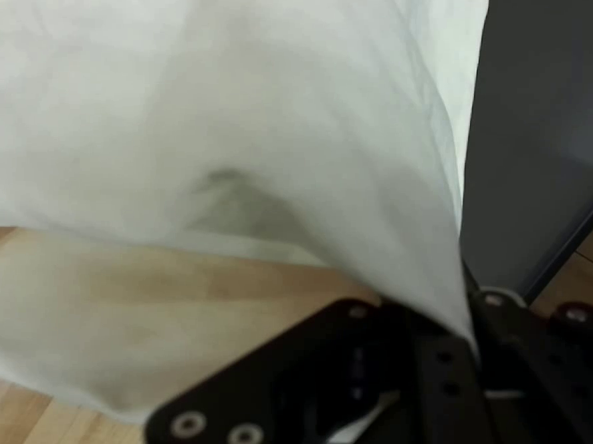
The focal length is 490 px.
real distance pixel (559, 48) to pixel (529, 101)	0.2 meters
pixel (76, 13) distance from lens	0.2 meters
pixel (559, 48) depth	1.5 meters
